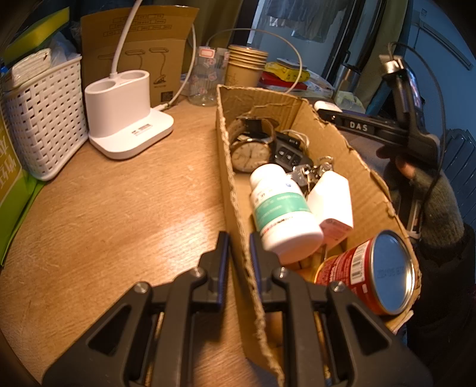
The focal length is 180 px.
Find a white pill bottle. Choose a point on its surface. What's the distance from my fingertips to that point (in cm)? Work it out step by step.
Where the fingertips would meet: pixel (236, 240), depth ≈ 13.1 cm
White pill bottle: pixel (290, 230), depth ≈ 10.5 cm
Ahead = object depth − fingertip depth = 10.5 − 13.1 = -2.6 cm
Right of the fingertips ≈ 3.2 cm
Down from the fingertips ≈ -1.2 cm
Straight-line distance = √(ahead² + right² + down²) = √((-2.6)² + 3.2² + (-1.2)²) = 4.3 cm
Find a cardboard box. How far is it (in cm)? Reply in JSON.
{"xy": [154, 46], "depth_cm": 17.6}
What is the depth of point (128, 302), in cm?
5.4
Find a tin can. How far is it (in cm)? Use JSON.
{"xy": [377, 269], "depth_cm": 7.1}
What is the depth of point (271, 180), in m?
0.14
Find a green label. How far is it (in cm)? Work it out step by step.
Location: (280, 204)
Edges: (255, 217), (304, 199)
Span in pixels = √((304 − 255)² + (217 − 199)²) = 52 px
Physical span ≈ 3.7 cm
Distance from the camera = focal length × physical span / span in pixels = 180 × 3.7 / 52 = 12.8 cm
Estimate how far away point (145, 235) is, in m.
0.13
